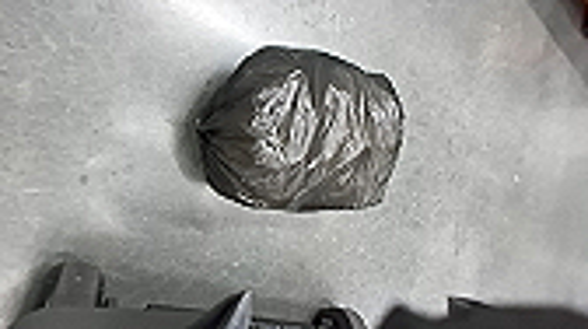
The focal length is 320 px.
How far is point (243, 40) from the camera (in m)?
0.633
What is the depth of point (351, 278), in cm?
86.6
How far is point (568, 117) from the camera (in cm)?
148.3
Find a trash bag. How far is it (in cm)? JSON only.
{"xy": [302, 124], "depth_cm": 46.8}
